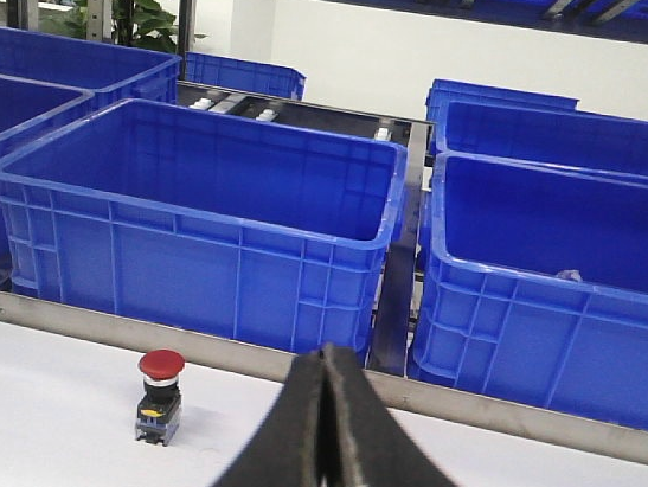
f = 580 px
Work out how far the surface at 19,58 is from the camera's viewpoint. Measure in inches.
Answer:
About 47.3 inches.
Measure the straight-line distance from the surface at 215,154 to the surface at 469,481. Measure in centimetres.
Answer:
That's roughly 56.3 centimetres.
